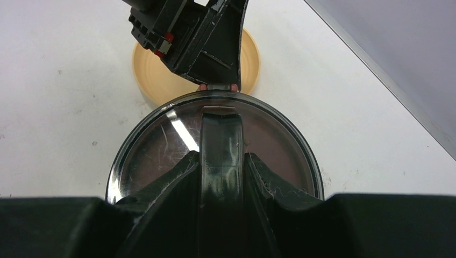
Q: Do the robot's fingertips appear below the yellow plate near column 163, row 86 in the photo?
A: Yep.
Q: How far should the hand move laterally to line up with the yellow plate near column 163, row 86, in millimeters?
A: I'd say 95 millimeters left.
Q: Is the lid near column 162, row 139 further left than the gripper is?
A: Yep
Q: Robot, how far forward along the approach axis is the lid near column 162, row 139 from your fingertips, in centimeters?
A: 1.8 centimeters more.
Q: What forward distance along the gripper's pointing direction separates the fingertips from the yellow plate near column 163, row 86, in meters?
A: About 0.206 meters.
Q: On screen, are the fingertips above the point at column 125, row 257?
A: Yep.
